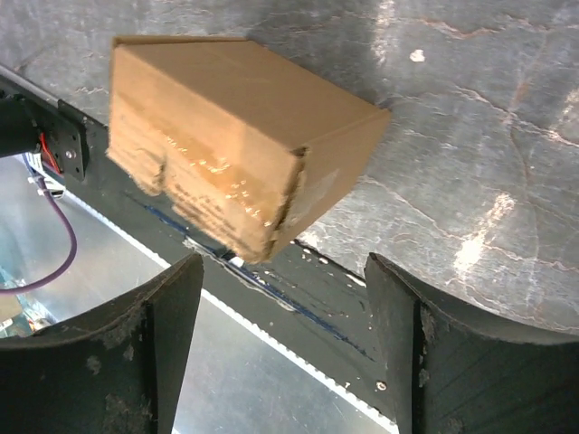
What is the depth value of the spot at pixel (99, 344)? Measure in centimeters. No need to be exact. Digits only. 7
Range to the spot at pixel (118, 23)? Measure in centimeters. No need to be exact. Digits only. 29
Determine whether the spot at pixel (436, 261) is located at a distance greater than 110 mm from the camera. Yes
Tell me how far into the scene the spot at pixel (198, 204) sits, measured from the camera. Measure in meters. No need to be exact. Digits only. 0.17
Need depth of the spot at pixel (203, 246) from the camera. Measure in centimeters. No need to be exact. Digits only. 34
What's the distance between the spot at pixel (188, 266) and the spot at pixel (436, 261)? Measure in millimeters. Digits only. 165
